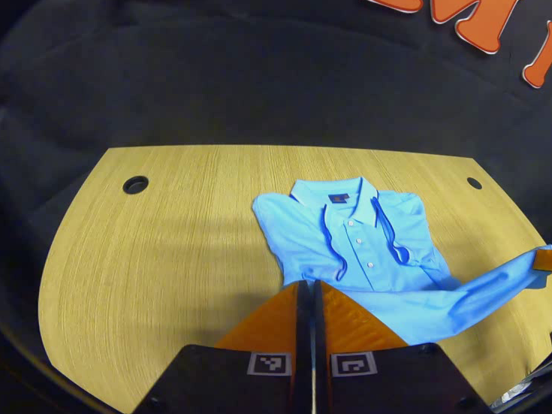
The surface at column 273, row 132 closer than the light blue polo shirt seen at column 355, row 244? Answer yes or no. no
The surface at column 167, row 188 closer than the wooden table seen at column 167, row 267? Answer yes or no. no
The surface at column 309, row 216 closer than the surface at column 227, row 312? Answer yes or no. no
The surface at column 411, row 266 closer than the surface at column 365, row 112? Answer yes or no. yes
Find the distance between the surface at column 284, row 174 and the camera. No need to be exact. 474 mm
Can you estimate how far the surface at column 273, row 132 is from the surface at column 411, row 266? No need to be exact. 389 mm
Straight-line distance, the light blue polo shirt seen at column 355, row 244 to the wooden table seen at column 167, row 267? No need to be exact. 283 mm
